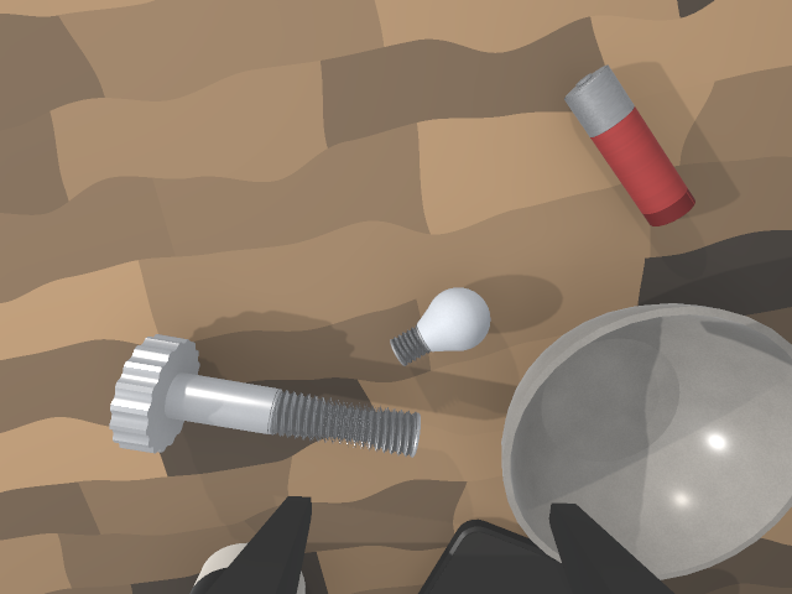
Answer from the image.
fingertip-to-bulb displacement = right: 0.01 m, then up: 0.02 m, then forward: 0.08 m
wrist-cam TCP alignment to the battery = right: 0.08 m, then up: 0.08 m
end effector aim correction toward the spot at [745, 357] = right: 0.13 m, then up: 0.00 m
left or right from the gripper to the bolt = left
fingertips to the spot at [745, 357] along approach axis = 0.08 m
